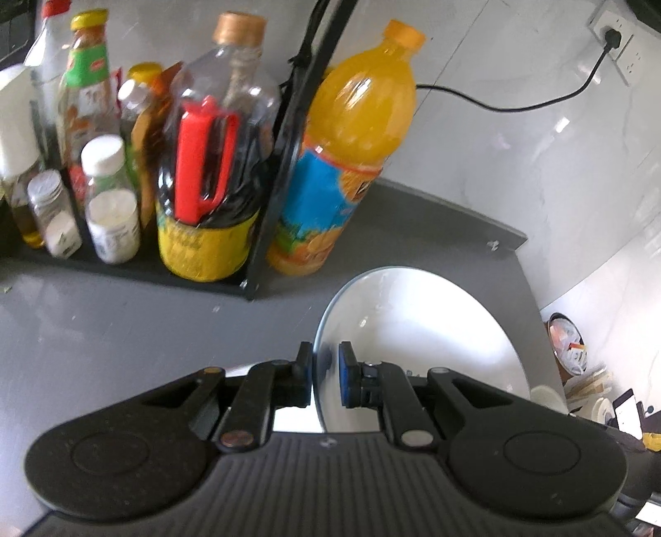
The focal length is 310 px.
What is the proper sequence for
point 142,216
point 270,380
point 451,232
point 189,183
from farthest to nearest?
point 451,232 > point 142,216 > point 189,183 > point 270,380

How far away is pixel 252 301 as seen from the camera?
33.5cm

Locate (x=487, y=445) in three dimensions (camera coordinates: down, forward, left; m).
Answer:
(0.037, 0.054, -0.035)

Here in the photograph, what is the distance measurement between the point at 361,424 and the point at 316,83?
0.21 metres

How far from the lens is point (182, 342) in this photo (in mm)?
280

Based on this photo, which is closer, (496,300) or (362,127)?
(362,127)

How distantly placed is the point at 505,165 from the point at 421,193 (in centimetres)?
17.0

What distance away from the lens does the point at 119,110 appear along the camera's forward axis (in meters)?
0.20

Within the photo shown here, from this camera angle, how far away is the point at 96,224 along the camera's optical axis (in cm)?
23.2

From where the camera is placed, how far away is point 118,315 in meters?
0.26

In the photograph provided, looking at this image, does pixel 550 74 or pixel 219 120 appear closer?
pixel 219 120

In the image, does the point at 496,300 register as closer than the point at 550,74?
No

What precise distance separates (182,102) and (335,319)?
17.0 centimetres

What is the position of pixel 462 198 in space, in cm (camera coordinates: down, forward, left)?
(-14.7, 52.4, -25.2)

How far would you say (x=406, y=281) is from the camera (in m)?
0.20

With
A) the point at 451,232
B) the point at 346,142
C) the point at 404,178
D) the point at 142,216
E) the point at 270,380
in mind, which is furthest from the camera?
the point at 451,232

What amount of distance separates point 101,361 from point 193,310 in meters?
0.12

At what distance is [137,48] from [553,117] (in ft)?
2.04

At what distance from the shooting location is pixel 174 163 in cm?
20.0

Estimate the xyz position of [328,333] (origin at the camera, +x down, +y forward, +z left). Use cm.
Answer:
(2.9, 15.9, 0.0)

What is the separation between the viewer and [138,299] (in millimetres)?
282

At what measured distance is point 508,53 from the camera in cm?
28.3

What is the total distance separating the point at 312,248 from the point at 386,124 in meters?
0.15
